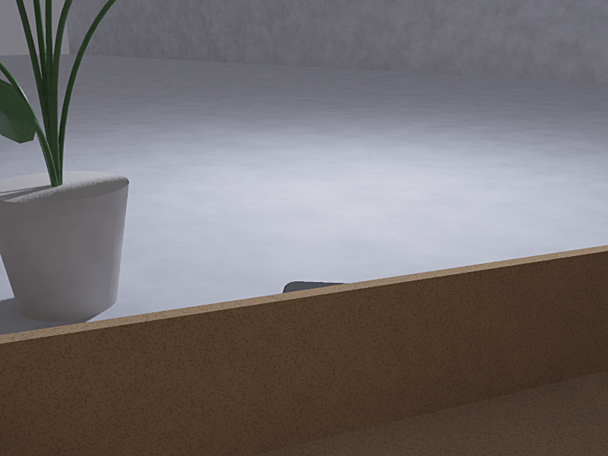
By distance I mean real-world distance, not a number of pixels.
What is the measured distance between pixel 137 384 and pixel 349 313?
0.094 meters

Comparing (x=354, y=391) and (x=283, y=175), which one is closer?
(x=354, y=391)

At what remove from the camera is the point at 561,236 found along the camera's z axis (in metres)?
0.623

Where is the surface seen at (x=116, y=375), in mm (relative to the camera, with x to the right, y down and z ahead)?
(-73, 58, 262)

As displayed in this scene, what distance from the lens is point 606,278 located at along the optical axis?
13.88 inches

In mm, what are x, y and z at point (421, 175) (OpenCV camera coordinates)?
(154, -68, 877)

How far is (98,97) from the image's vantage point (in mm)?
1826

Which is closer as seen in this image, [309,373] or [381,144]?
[309,373]

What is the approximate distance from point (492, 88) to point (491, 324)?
78.08 inches

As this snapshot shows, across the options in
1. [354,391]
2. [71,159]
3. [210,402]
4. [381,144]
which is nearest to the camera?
[210,402]

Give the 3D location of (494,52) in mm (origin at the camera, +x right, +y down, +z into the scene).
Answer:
(766, -705, 2688)

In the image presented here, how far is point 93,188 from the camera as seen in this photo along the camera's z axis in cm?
43.7

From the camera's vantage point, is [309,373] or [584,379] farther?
[584,379]

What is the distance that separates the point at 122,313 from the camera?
1.478ft

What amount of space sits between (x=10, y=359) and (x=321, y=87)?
1995 mm

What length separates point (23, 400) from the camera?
25.1 centimetres

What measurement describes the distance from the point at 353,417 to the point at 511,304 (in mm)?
97

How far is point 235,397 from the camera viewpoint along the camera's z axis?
0.936 feet

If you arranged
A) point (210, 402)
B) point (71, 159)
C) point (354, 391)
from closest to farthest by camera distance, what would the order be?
point (210, 402) < point (354, 391) < point (71, 159)

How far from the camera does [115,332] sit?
0.257m

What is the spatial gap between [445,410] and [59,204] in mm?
252

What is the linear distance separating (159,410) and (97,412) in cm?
2.4

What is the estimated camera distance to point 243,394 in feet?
0.940
